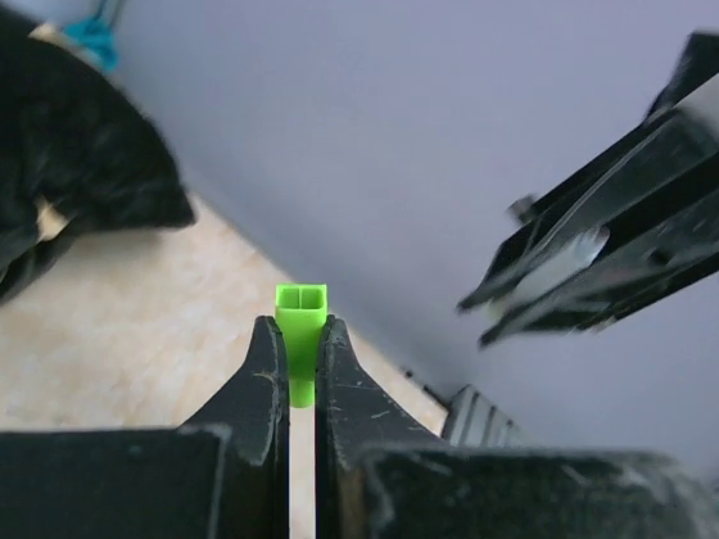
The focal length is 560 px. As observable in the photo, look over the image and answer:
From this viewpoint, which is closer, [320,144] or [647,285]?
[647,285]

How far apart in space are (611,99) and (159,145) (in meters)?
0.47

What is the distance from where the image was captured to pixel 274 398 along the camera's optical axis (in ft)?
0.30

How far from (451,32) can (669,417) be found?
54.0cm

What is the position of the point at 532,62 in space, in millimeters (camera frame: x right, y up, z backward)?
(185, 225, -616)

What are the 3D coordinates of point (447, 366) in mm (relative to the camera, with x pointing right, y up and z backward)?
(122, -136, -801)

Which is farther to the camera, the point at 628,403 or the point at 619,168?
the point at 628,403

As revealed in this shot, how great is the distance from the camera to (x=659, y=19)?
56.4cm

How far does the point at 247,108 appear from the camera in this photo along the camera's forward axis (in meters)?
0.75

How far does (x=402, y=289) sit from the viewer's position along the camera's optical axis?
0.78 metres

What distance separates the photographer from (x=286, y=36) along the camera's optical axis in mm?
692

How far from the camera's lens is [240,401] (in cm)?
8.8

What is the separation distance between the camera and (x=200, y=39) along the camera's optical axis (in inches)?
28.75

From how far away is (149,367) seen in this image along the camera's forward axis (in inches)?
20.10

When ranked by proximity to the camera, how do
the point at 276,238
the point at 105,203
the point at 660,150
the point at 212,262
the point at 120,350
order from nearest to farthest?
the point at 660,150, the point at 105,203, the point at 120,350, the point at 212,262, the point at 276,238

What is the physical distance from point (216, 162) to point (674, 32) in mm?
572

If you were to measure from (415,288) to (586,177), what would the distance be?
0.50 metres

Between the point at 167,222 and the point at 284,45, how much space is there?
1.024 feet

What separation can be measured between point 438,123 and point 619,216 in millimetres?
453

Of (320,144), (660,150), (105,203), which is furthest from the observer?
(320,144)

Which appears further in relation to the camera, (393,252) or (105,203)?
(393,252)

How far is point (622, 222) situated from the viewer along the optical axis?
24.9 centimetres

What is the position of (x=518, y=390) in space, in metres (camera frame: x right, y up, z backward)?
(0.214, -0.165, -0.783)
